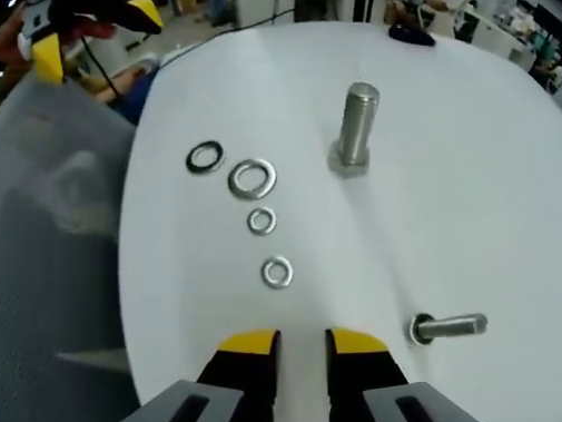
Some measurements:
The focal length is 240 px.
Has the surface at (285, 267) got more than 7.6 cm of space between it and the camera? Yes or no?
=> Yes
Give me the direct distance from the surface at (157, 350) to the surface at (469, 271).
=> Just about 22 cm.
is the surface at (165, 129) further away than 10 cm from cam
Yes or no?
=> Yes
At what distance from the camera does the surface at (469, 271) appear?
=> Roughly 12 cm from the viewpoint.
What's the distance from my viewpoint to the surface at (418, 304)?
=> I'd say 12 cm.
